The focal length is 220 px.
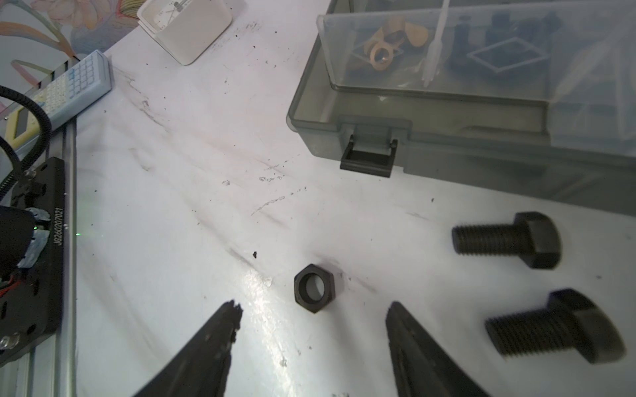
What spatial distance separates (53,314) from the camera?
197 millimetres

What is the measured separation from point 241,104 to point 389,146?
6.34 inches

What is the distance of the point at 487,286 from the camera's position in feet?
0.40

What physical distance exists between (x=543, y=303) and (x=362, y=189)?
0.11 m

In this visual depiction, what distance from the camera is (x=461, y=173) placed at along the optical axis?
0.418 feet

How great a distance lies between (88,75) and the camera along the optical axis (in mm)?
303

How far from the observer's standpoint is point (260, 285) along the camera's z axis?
0.16 metres

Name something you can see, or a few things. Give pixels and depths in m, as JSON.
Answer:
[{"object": "calculator", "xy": [75, 86], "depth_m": 0.303}, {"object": "white clock", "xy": [185, 27], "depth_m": 0.247}]

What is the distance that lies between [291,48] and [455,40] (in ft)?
0.52

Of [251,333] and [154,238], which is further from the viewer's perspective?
[154,238]

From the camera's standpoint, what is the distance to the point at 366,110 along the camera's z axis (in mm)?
177

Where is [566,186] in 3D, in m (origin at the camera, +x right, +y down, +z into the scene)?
(0.123, 0.000, 0.106)

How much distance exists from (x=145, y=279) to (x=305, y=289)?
143 mm

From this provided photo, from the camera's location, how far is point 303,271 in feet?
0.45

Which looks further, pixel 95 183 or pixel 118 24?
pixel 118 24

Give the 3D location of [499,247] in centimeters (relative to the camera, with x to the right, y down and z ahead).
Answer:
(9.6, 2.9, 11.3)

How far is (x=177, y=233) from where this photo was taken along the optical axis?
0.634 ft

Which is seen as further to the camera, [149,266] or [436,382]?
[149,266]
